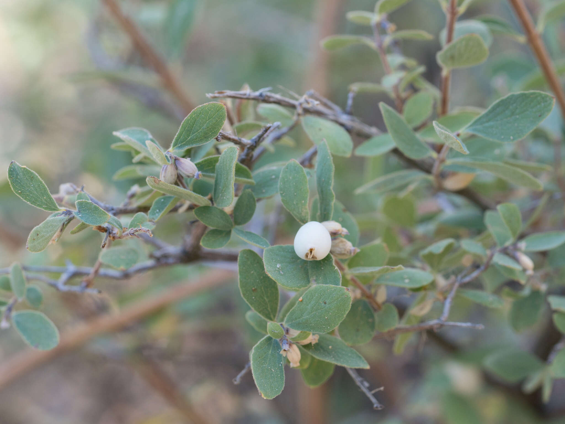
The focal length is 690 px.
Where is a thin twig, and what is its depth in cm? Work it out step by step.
Location: (365, 388)
Endpoints: (346, 367), (381, 408)
Span in pixels = sqrt((381 - 346)^2 + (408 - 367)^2) = 54 px
Actual span: about 1.2 cm
Depth = focal length * actual span / span in pixels = 690 * 1.2 / 54 = 15.3 cm
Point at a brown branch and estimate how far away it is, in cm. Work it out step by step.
Location: (359, 286)
Endpoints: (334, 259), (380, 309)
Span in pixels = sqrt((380 - 334)^2 + (309 - 259)^2) = 68 px
Actual span: about 1.5 cm
Depth = focal length * actual span / span in pixels = 690 * 1.5 / 68 = 15.2 cm
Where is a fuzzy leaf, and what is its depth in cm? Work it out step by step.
Location: (513, 116)
Endpoints: (468, 132), (555, 100)
Span in pixels = sqrt((555 - 468)^2 + (132 - 100)^2) = 93 px
Actual span: about 2.1 cm
Depth = focal length * actual span / span in pixels = 690 * 2.1 / 93 = 15.6 cm
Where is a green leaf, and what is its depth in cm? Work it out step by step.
Location: (502, 172)
Endpoints: (447, 161), (543, 186)
Span in pixels = sqrt((543 - 447)^2 + (186 - 161)^2) = 99 px
Actual span: about 2.4 cm
Depth = focal length * actual span / span in pixels = 690 * 2.4 / 99 = 16.7 cm
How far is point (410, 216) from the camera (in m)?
0.214
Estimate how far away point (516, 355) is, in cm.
21.3
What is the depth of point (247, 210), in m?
0.150
